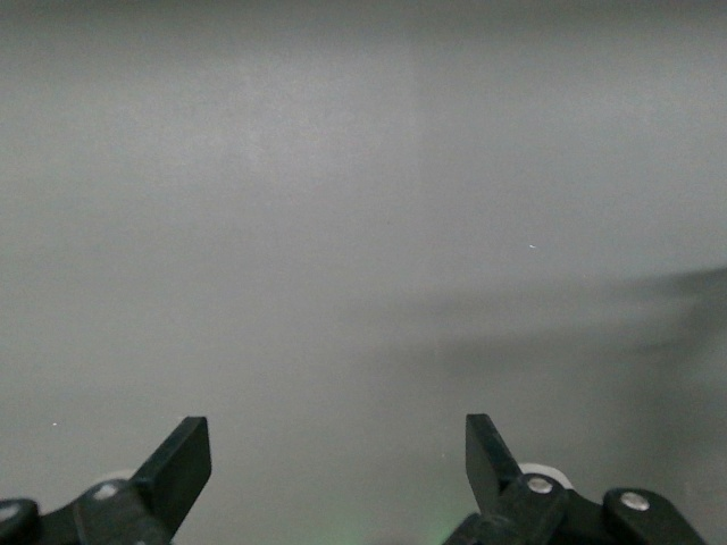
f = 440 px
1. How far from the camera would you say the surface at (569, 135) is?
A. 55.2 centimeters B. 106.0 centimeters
A
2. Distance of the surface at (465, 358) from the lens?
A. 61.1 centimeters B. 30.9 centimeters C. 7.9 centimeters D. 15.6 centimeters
A
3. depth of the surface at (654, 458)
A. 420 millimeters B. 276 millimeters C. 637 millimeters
C
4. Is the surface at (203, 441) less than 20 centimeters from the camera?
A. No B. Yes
B
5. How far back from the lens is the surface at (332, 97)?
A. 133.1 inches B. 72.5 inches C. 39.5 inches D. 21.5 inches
D
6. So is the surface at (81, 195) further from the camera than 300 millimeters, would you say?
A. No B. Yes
B
